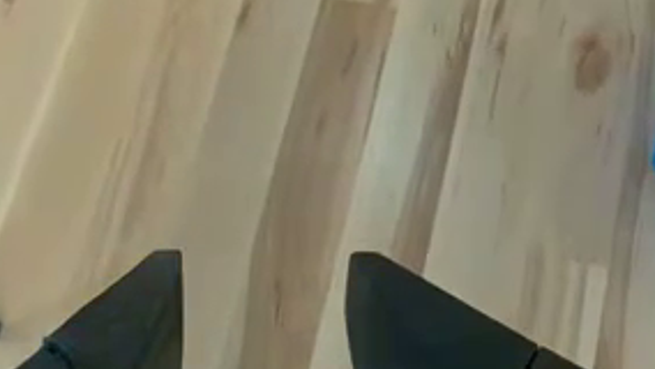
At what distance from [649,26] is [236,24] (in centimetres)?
23.3

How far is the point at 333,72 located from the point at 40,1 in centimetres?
18.2

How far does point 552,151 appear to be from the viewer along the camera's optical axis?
1.399ft

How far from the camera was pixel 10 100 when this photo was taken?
411 mm

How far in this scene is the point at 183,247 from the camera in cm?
39.8

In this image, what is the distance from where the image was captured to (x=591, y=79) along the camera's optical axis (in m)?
0.439

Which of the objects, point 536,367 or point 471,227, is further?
point 471,227

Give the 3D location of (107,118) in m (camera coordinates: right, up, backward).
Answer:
(-0.126, 0.037, -0.413)

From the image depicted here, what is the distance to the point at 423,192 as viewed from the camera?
1.364 feet

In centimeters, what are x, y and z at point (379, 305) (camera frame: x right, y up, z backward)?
(0.6, -1.4, -9.2)

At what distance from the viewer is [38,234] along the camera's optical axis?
39.4 cm

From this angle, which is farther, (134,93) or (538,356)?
(134,93)

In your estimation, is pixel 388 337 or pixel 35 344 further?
pixel 35 344

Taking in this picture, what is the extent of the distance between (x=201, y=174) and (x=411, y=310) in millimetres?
332

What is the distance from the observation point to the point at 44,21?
42.6 centimetres

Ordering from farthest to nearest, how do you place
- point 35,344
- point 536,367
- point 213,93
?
point 213,93, point 35,344, point 536,367

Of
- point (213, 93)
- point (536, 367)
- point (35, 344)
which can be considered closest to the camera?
point (536, 367)

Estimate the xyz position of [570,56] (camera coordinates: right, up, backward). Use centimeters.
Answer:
(13.4, 7.2, -44.2)

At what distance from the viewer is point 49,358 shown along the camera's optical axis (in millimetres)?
69

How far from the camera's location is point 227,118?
418 millimetres

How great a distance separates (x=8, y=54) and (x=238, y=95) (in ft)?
0.461

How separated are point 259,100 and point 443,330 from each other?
0.350 metres

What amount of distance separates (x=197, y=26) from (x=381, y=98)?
115 millimetres
